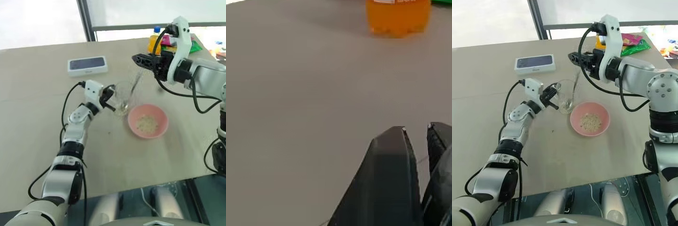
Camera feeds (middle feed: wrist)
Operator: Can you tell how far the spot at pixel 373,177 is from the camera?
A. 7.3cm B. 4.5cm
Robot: A
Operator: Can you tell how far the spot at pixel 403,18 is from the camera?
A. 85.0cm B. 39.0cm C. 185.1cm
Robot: B
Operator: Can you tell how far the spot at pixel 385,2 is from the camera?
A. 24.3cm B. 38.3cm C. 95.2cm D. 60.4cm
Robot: B
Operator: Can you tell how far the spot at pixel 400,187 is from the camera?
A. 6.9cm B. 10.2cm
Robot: A
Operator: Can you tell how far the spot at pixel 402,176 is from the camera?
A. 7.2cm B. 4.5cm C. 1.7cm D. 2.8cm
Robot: A
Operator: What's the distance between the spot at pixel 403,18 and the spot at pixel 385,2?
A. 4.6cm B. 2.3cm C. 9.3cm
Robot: B
